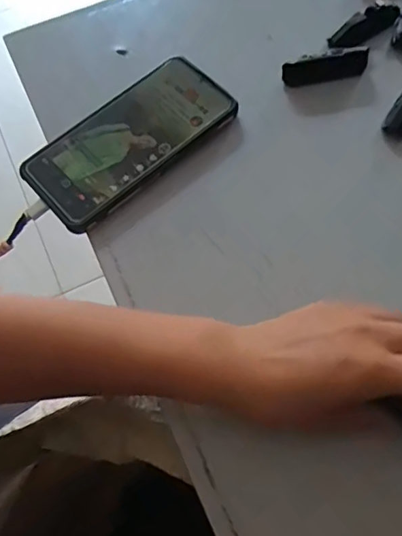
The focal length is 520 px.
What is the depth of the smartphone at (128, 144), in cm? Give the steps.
Edge pixels: (44, 205), (209, 77)
Real span across the line of sight ≈ 16.4 cm
Span in the image = √((209 − 44)² + (205 − 77)²) = 209 px
Depth = focal length × real span / span in the image = 520 × 16.4 / 209 = 40.8 cm
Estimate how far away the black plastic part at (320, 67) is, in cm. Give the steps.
Edge pixels: (281, 75), (368, 58)
Real span across the line of sight ≈ 7.3 cm
Span in the image = √((368 − 281)² + (75 − 58)²) = 89 px
Depth = focal length × real span / span in the image = 520 × 7.3 / 89 = 42.7 cm
